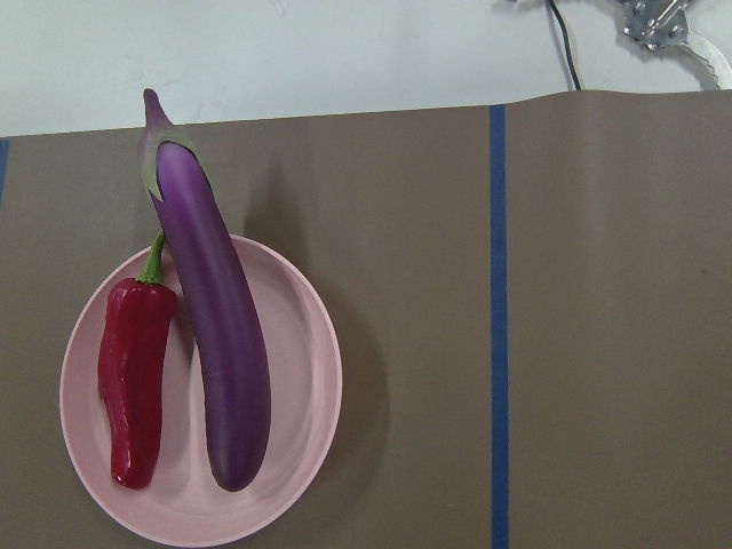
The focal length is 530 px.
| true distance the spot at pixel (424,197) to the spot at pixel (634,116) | 14 centimeters |
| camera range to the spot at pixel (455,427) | 33 centimeters |
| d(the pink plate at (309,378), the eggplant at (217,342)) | 7 centimeters |
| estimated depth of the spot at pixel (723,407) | 31 centimeters |
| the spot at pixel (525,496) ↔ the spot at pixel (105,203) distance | 37 centimeters |
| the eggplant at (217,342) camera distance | 30 centimeters |
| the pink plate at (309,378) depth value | 35 centimeters |
